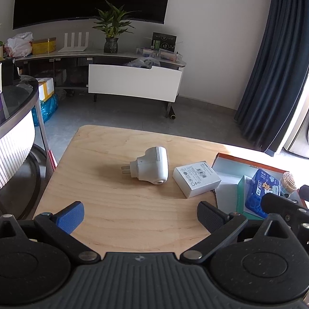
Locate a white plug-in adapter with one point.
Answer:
(152, 166)

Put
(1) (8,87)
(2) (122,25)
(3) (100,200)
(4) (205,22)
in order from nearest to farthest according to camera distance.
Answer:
(3) (100,200) < (1) (8,87) < (2) (122,25) < (4) (205,22)

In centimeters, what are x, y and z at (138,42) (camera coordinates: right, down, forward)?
(-10.9, -91.5, 124.2)

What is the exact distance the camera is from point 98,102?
136.7 cm

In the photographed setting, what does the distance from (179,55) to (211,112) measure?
682 millimetres

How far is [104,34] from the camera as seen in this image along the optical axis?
3.756 ft

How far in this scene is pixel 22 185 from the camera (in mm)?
629

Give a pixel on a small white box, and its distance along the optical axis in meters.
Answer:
(196, 178), 0.310 meters

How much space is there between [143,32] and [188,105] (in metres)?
0.793

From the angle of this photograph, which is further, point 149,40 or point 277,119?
point 149,40

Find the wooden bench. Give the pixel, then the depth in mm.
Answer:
[104,206], 258 mm

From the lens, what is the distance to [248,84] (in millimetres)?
1392

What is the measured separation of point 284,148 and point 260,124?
547 millimetres

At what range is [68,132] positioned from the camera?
39.54 inches

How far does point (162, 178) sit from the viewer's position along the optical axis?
0.954 feet

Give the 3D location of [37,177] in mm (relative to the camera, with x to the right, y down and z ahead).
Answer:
(-529, 101, 675)

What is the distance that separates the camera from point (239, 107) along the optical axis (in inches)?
60.28

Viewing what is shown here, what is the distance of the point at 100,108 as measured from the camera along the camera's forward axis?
4.232 ft

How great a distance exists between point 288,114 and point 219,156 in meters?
1.015

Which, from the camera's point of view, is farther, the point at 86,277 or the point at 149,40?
the point at 149,40
